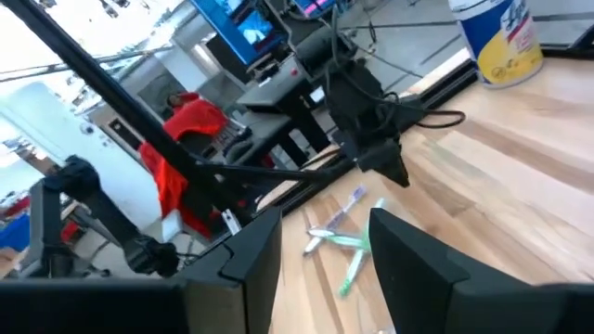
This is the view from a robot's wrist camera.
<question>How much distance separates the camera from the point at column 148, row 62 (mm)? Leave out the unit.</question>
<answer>4682</answer>
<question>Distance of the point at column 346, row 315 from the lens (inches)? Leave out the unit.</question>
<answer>17.3</answer>
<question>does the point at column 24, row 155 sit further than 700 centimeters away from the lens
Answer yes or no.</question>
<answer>No</answer>
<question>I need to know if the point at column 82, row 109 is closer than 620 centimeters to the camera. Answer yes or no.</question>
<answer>Yes</answer>
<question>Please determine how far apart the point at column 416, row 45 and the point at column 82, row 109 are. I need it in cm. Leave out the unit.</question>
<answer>435.5</answer>
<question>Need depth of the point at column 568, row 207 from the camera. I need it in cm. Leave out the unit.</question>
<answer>36.4</answer>
